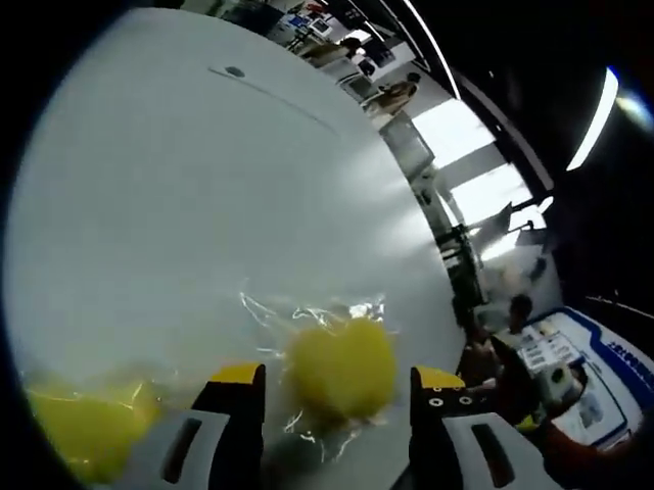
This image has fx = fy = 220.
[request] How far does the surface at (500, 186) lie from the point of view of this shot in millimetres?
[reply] 3090 mm
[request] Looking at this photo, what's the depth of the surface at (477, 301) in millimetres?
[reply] 639 mm
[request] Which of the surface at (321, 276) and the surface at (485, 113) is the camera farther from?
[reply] the surface at (485, 113)
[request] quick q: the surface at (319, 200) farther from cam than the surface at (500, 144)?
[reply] no
